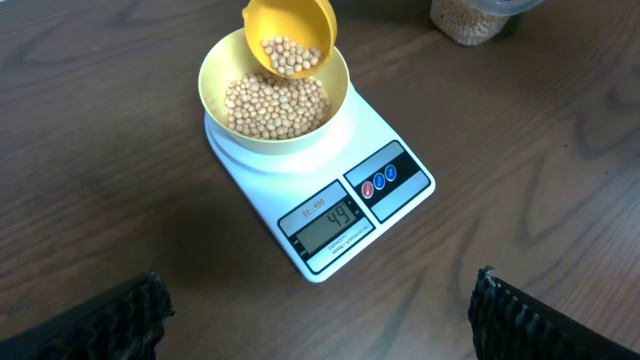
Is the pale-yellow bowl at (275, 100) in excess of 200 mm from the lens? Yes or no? yes
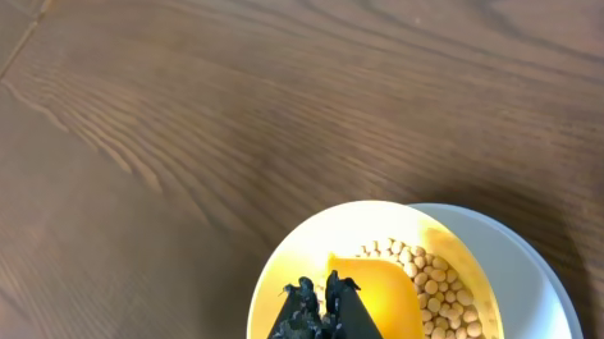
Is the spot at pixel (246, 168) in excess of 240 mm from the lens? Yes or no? yes
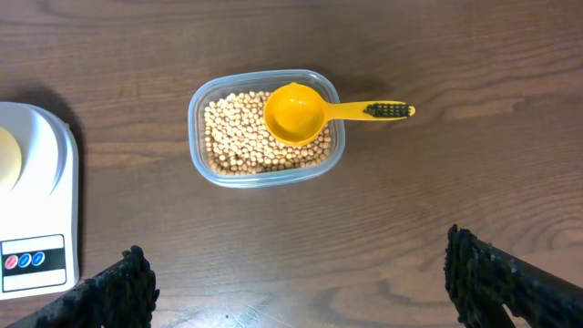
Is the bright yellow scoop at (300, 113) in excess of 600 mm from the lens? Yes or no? no
